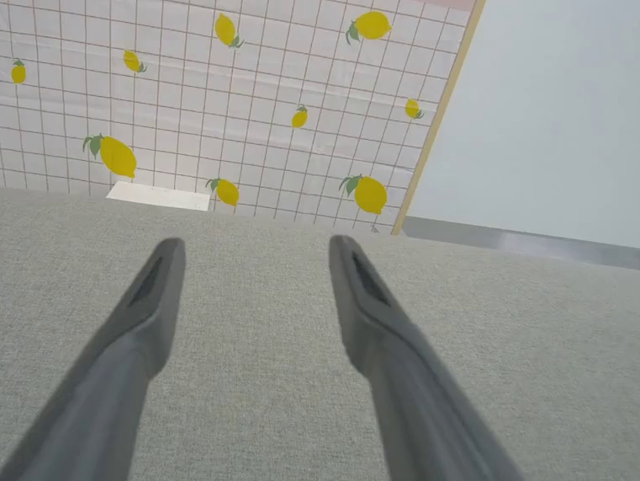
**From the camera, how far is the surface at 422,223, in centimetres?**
Approximately 132.5 centimetres.

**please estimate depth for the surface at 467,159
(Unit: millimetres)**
Approximately 1217 millimetres.

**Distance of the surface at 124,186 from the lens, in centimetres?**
Approximately 90.5 centimetres.

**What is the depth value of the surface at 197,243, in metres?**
Approximately 0.377 metres.

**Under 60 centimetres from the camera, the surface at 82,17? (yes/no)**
No.

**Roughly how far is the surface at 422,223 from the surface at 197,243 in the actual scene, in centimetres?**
Approximately 103.7 centimetres.

